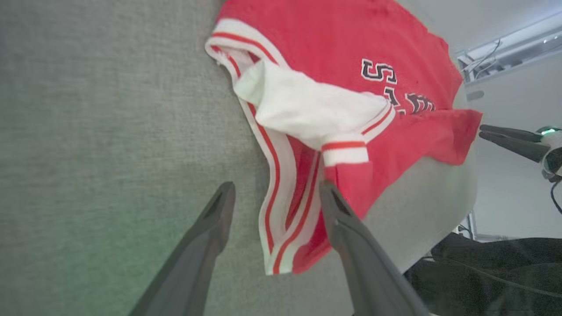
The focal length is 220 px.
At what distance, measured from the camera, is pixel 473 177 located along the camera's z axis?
47.9 centimetres

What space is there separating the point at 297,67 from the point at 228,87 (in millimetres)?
61

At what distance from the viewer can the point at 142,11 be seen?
0.113 meters

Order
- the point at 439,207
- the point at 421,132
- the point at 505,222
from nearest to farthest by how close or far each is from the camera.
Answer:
the point at 421,132
the point at 439,207
the point at 505,222

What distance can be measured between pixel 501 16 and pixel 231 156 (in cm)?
132.8

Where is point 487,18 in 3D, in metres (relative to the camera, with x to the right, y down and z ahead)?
(0.858, -0.622, 0.831)

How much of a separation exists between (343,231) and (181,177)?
0.090 m

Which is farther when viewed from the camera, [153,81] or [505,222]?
[505,222]

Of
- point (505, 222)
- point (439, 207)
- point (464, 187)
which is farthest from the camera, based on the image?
point (505, 222)

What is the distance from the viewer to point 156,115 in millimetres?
113

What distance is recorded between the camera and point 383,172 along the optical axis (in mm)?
202

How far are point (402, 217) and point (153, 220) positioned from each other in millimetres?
267

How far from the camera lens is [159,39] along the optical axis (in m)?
0.117

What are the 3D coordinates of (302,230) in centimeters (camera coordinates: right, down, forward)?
(1.3, 3.9, 13.3)

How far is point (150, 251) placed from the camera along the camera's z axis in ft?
0.359

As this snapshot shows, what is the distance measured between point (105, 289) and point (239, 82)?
131 millimetres

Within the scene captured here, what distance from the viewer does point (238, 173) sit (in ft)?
0.454

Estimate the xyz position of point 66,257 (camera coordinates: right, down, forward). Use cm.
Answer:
(-9.6, 4.0, 9.0)

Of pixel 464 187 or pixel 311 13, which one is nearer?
pixel 311 13

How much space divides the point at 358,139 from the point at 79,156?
0.489 ft

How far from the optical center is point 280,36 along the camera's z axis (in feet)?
0.523

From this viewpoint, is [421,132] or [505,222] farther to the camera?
[505,222]

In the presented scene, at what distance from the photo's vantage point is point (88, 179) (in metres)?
0.096
